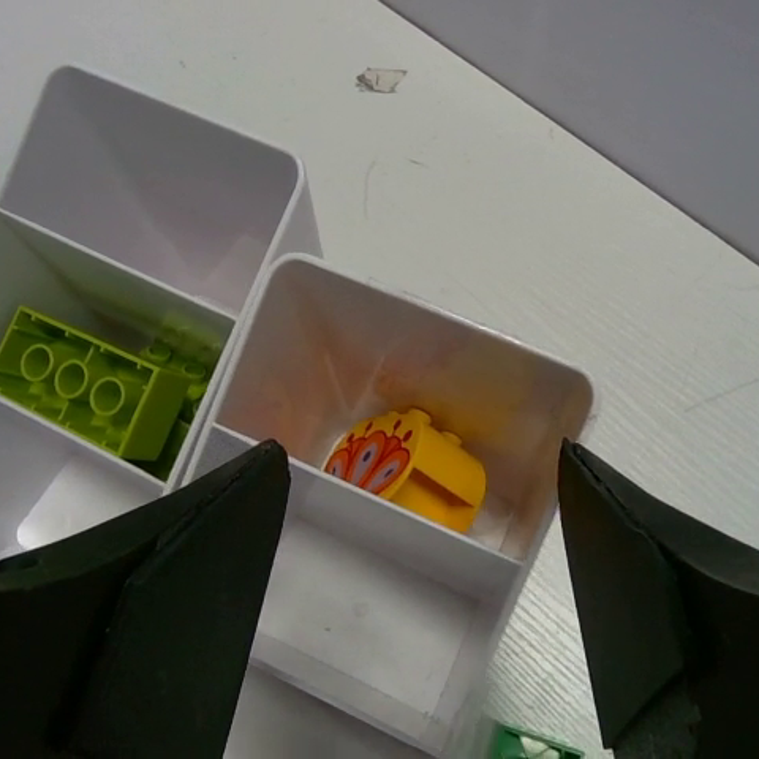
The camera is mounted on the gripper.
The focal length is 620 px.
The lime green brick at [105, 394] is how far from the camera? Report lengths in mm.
It's roughly 206 mm from the lens.

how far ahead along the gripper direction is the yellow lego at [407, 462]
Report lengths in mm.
27 mm ahead.

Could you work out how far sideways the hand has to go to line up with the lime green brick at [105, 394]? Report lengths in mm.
Probably 109 mm to the left.

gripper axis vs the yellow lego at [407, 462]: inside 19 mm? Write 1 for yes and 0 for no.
0

